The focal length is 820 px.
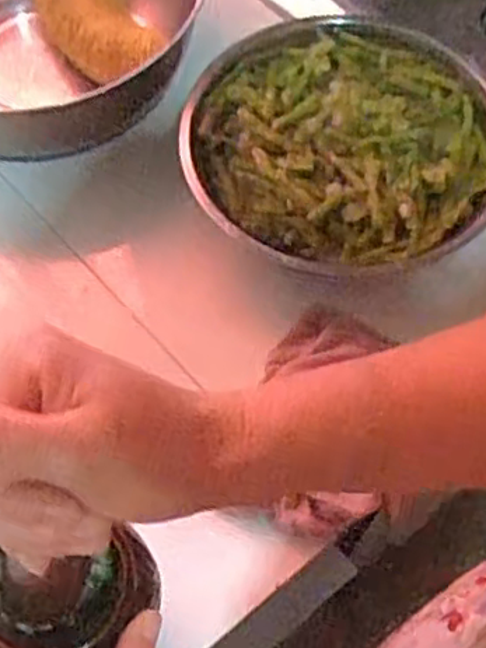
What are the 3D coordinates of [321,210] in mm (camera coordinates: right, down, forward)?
(51, -74, 562)

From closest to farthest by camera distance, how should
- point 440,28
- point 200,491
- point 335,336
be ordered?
point 200,491 < point 335,336 < point 440,28

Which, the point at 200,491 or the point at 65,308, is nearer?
the point at 200,491

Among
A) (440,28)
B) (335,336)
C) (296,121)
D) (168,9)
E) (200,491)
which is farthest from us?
(440,28)

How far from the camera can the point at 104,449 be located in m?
0.244

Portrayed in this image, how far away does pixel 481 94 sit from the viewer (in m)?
0.613

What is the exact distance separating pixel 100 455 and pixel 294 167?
0.373 meters

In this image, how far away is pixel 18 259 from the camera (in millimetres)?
611

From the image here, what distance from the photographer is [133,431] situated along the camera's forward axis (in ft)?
0.819

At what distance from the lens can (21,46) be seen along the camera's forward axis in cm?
71.2

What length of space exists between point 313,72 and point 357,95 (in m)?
0.039

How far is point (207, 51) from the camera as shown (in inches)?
27.78

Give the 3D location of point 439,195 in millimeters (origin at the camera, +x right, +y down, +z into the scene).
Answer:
(129, -84, 568)

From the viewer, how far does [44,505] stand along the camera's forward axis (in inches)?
9.65

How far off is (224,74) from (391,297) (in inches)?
7.94

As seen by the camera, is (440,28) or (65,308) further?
(440,28)

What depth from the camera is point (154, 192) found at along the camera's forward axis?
0.608m

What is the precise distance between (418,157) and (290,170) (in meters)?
0.086

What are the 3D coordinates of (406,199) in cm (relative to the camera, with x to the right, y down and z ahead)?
(10.7, -8.1, 56.4)

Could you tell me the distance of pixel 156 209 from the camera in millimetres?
603

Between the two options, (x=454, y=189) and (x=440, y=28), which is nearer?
(x=454, y=189)

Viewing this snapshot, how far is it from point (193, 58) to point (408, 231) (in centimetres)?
26.8

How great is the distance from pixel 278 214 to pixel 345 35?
168mm
